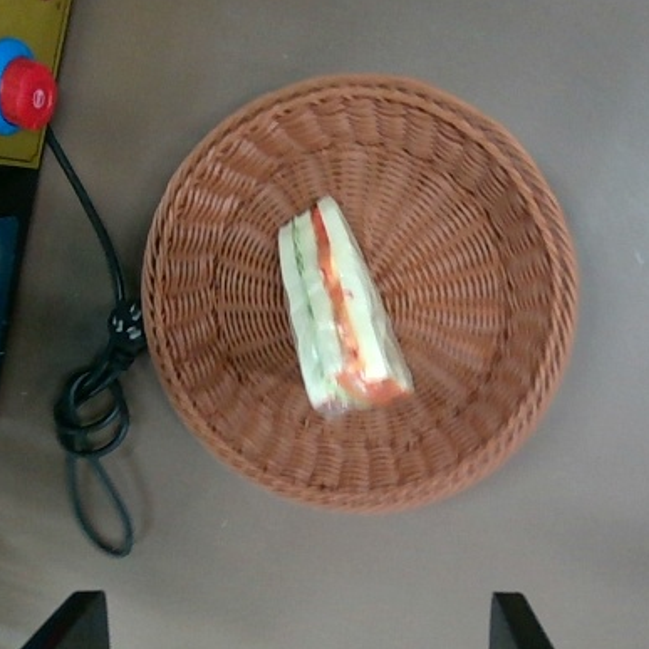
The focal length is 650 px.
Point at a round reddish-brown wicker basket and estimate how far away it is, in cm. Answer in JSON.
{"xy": [515, 200], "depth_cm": 41.4}
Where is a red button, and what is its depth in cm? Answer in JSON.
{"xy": [24, 96], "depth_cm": 39.9}
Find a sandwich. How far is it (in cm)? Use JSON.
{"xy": [339, 309], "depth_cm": 39.1}
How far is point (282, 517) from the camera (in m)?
0.544
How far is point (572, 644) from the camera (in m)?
0.544
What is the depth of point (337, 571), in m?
0.551
